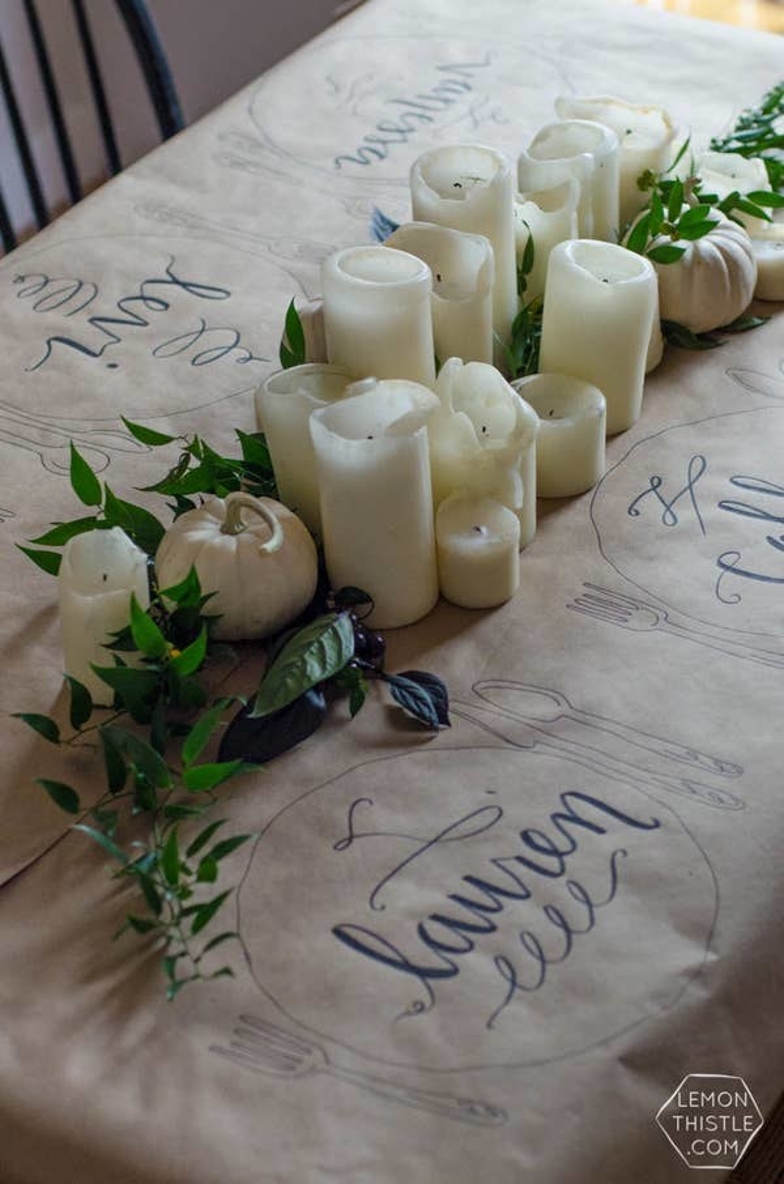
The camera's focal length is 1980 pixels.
the white pillar candle seen at (378, 498) longest visible dimension: 0.150 metres
the white mini pumpkin seen at (243, 563) physical width: 0.096 metres
width of the white pillar candle seen at (378, 498): 0.065 metres
